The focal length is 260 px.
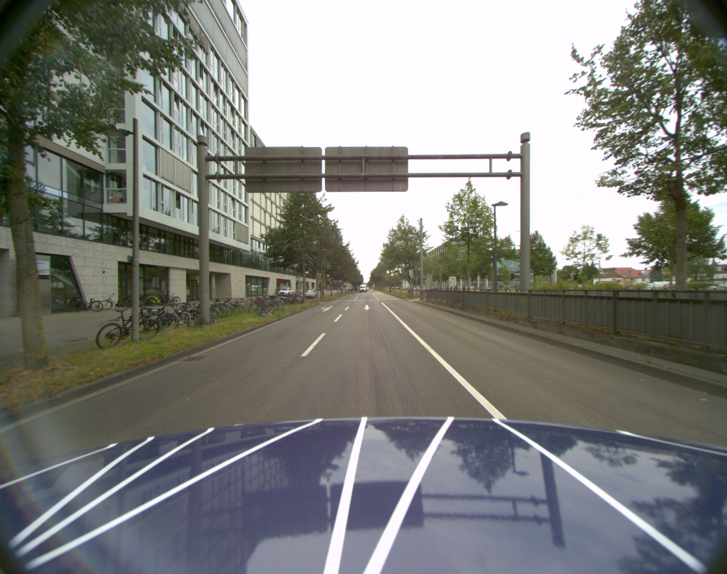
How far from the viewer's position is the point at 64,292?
17284 millimetres

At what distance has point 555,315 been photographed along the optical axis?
7106 millimetres

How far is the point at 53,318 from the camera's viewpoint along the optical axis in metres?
14.2

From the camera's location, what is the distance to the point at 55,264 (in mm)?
17135

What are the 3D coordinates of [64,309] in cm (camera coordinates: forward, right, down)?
(1672, -1967, 128)

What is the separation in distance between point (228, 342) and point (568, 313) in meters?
9.90

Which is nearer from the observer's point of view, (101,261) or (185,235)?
(101,261)

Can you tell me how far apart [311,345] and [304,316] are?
8.21 m

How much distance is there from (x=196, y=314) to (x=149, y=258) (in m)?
16.2

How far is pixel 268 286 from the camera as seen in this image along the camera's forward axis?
49799 mm

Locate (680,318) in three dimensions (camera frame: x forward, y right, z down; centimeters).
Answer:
(424, 525, 47)

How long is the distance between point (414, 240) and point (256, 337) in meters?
26.2

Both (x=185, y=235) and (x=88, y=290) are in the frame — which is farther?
(x=185, y=235)

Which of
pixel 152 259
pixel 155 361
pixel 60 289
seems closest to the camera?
pixel 155 361

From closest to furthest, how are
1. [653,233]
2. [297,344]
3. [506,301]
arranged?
1. [297,344]
2. [506,301]
3. [653,233]

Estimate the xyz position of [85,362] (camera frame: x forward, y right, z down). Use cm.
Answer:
(572, -626, 163)

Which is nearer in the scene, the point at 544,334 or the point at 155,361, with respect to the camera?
the point at 155,361

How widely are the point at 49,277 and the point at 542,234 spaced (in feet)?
186

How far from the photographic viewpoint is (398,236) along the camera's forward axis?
35191 mm

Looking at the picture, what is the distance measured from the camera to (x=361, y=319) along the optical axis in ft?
42.8

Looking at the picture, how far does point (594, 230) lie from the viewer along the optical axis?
33.3 m

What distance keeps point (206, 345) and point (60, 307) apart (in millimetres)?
17831

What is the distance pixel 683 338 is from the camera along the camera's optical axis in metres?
4.20
